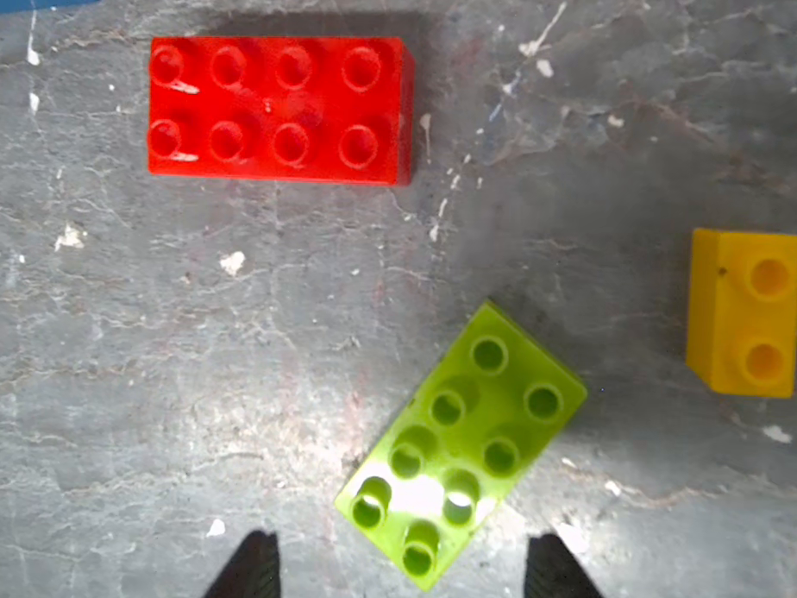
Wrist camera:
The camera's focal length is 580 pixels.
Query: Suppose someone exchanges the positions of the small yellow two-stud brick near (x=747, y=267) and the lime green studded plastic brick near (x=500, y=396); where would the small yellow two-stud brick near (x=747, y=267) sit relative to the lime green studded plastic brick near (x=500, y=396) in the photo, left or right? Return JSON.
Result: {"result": "left"}
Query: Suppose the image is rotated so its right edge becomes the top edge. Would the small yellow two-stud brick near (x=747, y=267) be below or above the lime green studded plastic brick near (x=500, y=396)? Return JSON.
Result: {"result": "above"}
